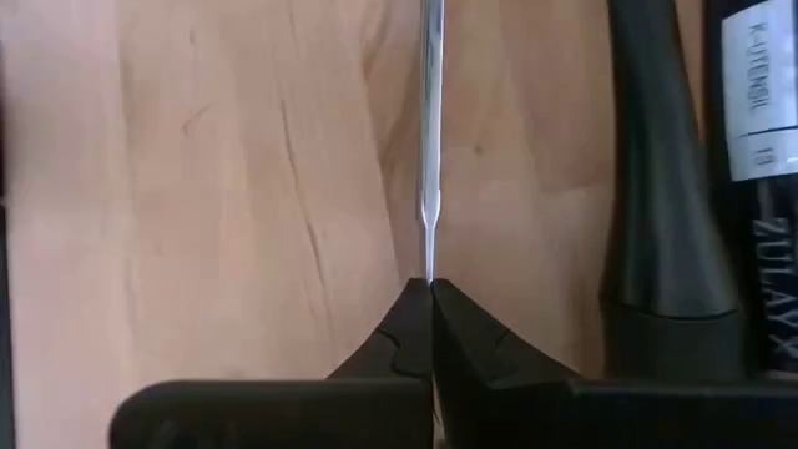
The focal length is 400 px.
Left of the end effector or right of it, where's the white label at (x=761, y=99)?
The answer is right.
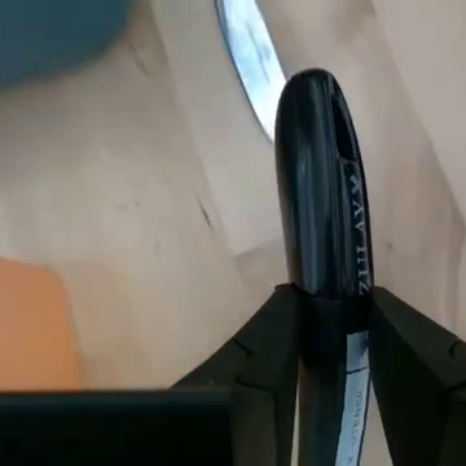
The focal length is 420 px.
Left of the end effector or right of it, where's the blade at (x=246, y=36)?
The answer is left.
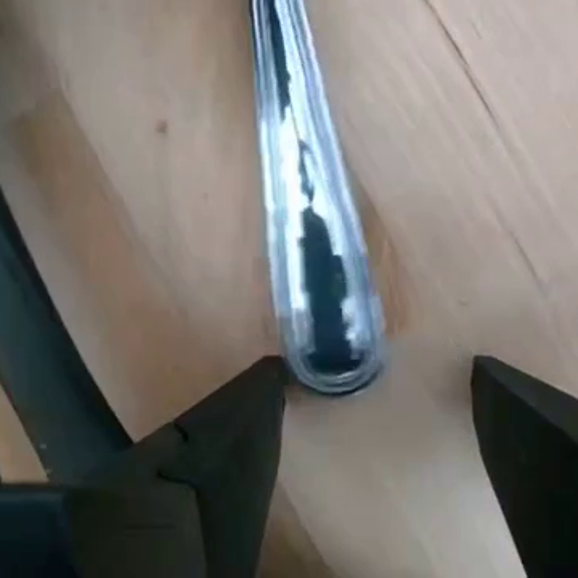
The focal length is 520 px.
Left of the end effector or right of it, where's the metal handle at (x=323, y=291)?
The answer is left.
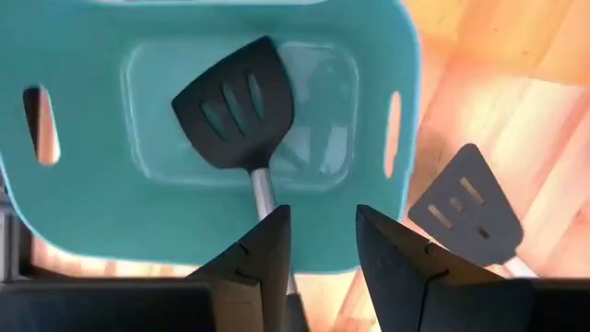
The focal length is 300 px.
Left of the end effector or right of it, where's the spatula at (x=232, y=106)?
The answer is left.
